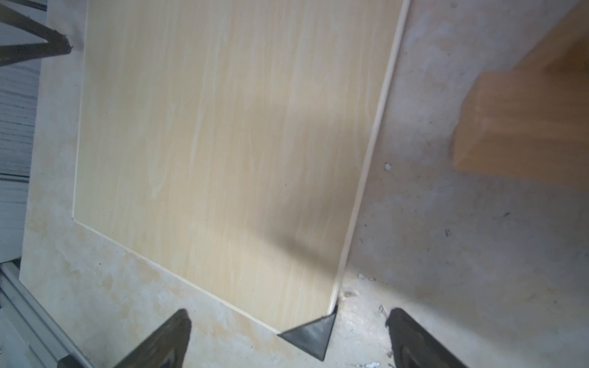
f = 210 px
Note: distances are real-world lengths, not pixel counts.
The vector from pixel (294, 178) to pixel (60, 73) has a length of 31 cm.
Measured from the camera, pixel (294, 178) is 14 cm away.
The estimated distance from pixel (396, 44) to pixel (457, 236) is 10 cm.
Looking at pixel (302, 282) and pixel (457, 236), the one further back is pixel (302, 282).
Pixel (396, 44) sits 12 cm from the camera.
